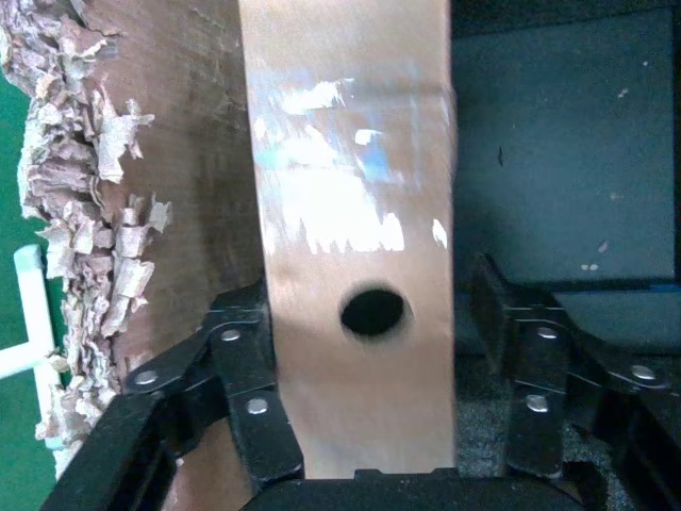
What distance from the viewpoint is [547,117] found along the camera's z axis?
310 millimetres

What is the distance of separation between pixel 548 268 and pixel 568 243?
22 millimetres

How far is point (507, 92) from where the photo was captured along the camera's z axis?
31.5 centimetres

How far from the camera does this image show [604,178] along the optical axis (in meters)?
0.306

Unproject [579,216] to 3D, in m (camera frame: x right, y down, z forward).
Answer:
(0.163, -0.027, 0.312)

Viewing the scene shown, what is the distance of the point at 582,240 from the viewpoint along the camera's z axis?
31.3cm

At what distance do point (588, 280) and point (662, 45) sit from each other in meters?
0.157

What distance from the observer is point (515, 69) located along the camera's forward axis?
31.1 cm

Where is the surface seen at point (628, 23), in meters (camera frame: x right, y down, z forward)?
(0.184, -0.148, 0.291)

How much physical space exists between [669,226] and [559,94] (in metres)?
0.114

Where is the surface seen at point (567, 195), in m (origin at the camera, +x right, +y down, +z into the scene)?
(0.155, -0.041, 0.313)

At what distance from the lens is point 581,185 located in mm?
310

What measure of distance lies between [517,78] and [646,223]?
0.426 feet

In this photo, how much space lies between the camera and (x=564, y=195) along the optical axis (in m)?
0.313

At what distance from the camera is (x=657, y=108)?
0.964 ft

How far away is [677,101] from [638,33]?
0.051 metres

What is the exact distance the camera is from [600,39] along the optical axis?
297 millimetres

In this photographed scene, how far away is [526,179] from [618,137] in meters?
0.063
